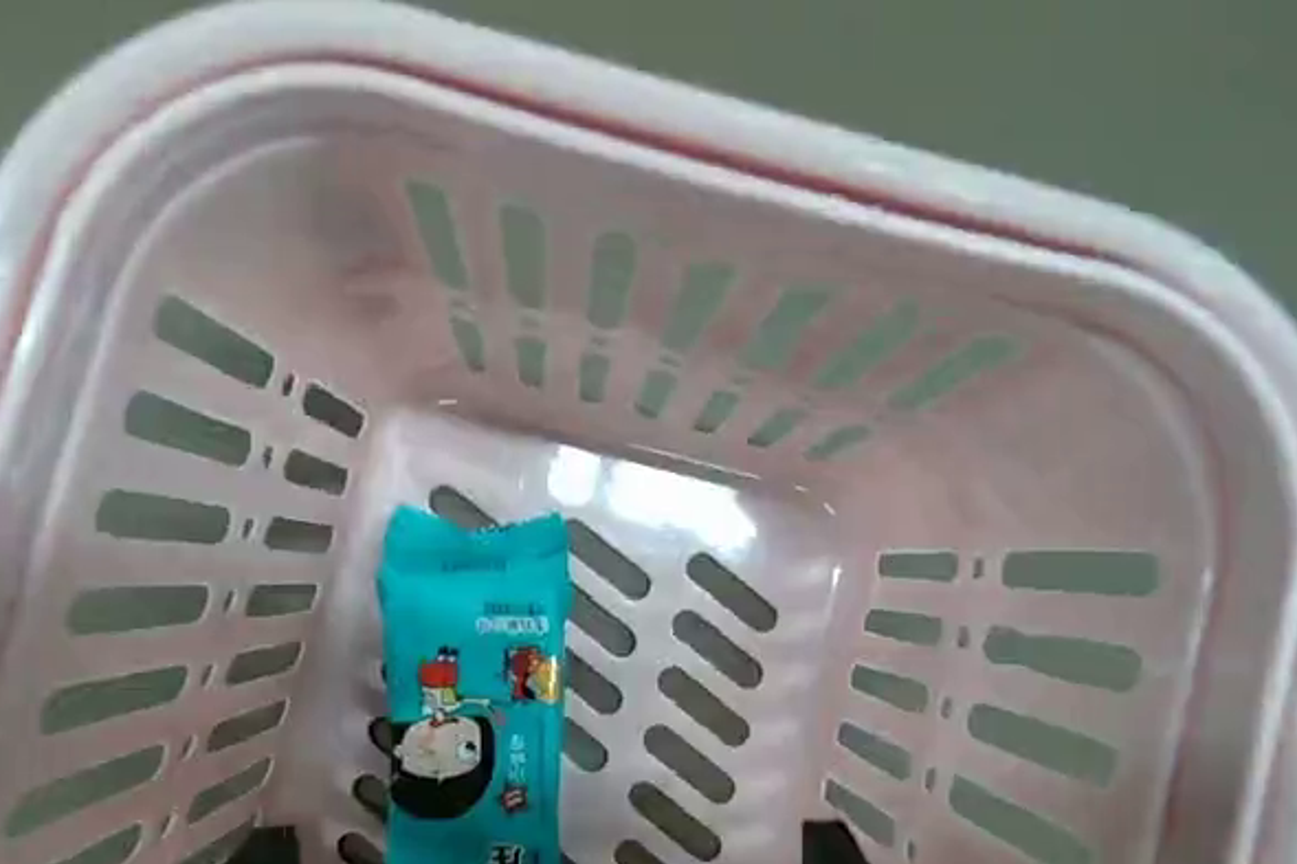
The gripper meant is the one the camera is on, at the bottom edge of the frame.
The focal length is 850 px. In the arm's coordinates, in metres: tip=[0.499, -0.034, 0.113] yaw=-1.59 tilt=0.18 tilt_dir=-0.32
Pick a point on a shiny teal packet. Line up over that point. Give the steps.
Shiny teal packet: pixel (478, 726)
Going straight down, the gripper lands at: (560, 748)
Gap right in the image ≈ -0.022 m
Gap up in the image ≈ 0.008 m
Image right, in the arm's axes = (cos(yaw), sin(yaw)) = (cos(-1.59), sin(-1.59)) = (-0.019, -1.000)
Image up, in the arm's axes = (-sin(yaw), cos(yaw)) = (1.000, -0.019)
Move = gap right × image right + gap up × image up = -0.022 × (-0.019, -1.000) + 0.008 × (1.000, -0.019) = (0.008, 0.022) m
Goal = tip + move = (0.499, -0.034) + (0.008, 0.022) = (0.507, -0.012) m
Distance to move = √(0.008² + 0.022²) = 0.023 m
Lined up to begin with (within 0.02 m)? 0.023 ≥ 0.02, so no
